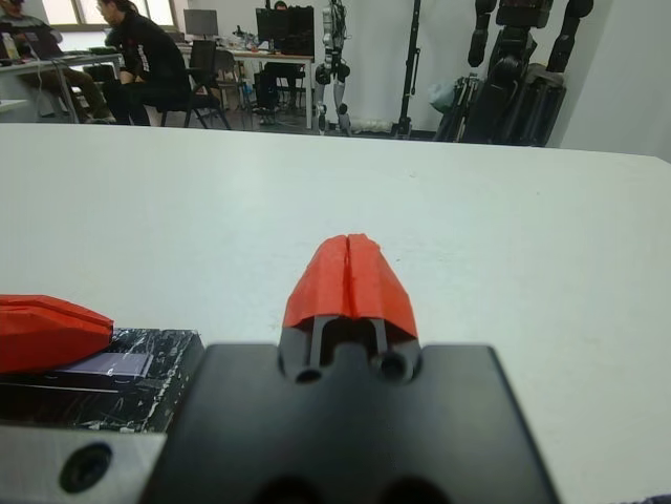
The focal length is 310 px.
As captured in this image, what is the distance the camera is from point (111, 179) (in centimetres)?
38.0

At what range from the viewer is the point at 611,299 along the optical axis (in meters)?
0.231

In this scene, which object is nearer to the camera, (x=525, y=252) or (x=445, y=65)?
(x=525, y=252)

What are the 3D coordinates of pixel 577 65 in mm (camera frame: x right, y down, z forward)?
(1482, -1320, 1963)

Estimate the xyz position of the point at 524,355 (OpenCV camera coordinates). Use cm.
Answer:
(10.6, 4.9, 18.5)

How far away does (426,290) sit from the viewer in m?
0.232

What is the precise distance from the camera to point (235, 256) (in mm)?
256

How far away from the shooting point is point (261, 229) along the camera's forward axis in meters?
0.296

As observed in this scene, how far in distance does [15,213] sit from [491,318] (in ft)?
1.467

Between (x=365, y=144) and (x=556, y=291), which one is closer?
(x=556, y=291)

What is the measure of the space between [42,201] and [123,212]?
0.102m

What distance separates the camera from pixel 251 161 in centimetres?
45.4

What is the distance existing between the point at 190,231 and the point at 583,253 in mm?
359

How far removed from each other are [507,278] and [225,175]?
34.9 centimetres

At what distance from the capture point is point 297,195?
1.187 feet

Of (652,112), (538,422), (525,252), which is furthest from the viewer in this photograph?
(652,112)

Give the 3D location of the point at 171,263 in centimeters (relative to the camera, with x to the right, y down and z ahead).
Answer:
(-13.8, -0.7, 24.7)

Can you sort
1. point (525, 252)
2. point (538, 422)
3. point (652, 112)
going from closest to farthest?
point (538, 422), point (525, 252), point (652, 112)

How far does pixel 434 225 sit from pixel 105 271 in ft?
0.942

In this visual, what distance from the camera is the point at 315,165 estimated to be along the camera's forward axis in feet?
1.484

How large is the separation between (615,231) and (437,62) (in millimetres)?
2972

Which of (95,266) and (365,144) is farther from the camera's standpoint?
(365,144)

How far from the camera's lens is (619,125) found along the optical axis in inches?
70.55
